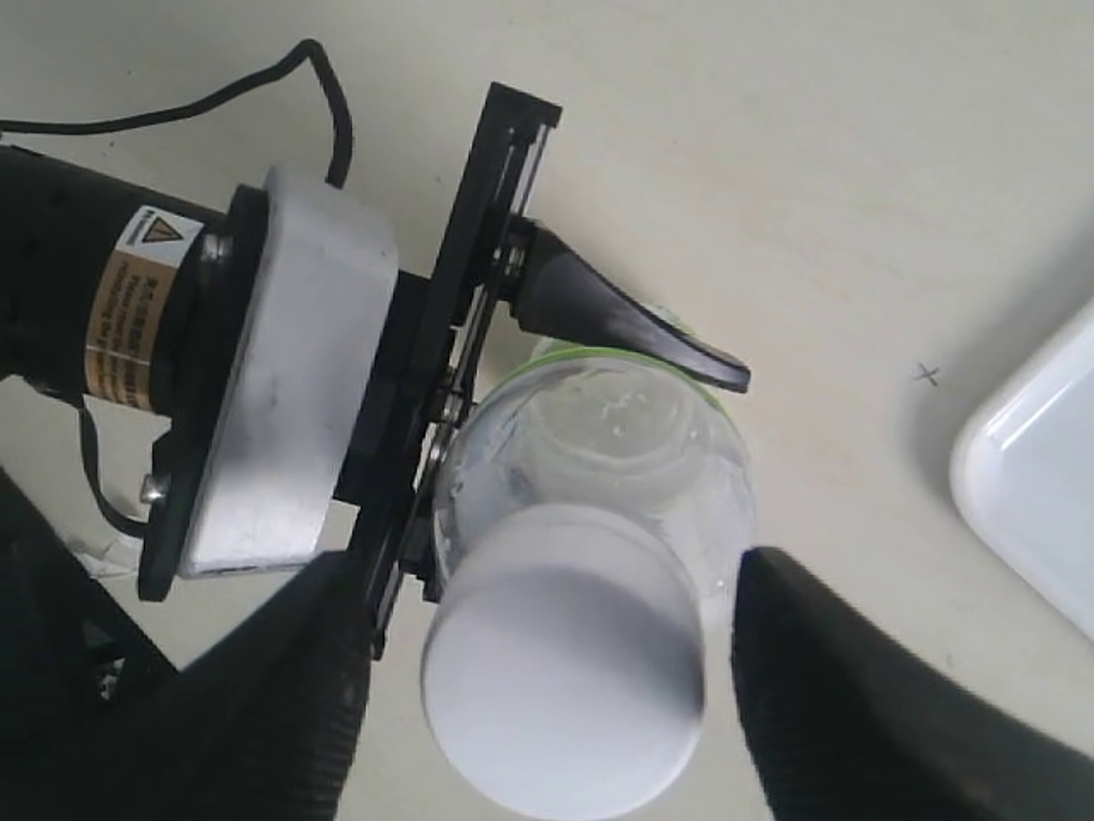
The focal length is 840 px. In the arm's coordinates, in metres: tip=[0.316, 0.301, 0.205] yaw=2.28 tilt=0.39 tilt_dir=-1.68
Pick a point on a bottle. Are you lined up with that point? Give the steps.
Bottle: pixel (594, 512)
Going straight down, the gripper lands at: (555, 614)
Error right in the picture ≈ 0.003 m
Error up in the picture ≈ 0.013 m
Picture right, in the arm's axes = (cos(yaw), sin(yaw)) = (cos(2.28), sin(2.28)) = (-0.651, 0.759)
Picture up, in the arm's axes = (-sin(yaw), cos(yaw)) = (-0.759, -0.651)
Move = error right * picture right + error up * picture up = 0.003 * (-0.651, 0.759) + 0.013 * (-0.759, -0.651) = (-0.012, -0.006) m
Goal = tip + move = (0.316, 0.301) + (-0.012, -0.006) = (0.304, 0.295) m
Distance to move = sqrt((-0.012)^2 + (-0.006)^2) = 0.013 m
Lined up (within 0.02 m)? 0.013 < 0.02, so yes
